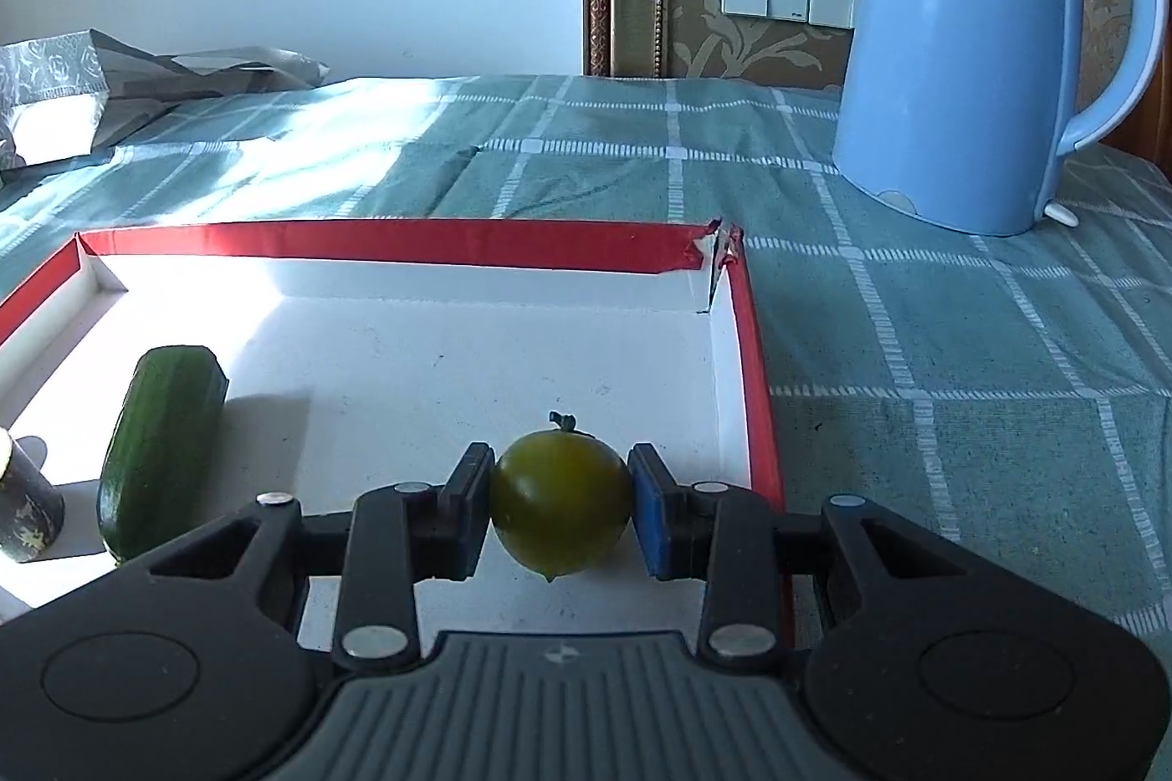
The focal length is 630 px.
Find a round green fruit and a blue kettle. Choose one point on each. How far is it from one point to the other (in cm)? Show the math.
Round green fruit: at (562, 501), depth ≈ 11.8 cm
Blue kettle: at (985, 28), depth ≈ 25.2 cm
Difference across the image ≈ 29.2 cm
Depth difference = 25.2 - 11.8 = 13.4 cm
Total distance = sqrt(difference across the image^2 + depth difference^2) = sqrt(29.2^2 + 13.4^2) = 32.1 cm
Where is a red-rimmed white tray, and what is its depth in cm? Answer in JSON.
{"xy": [399, 242], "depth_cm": 23.8}
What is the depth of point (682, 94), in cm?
47.7
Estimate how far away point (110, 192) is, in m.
0.38
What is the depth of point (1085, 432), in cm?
17.4
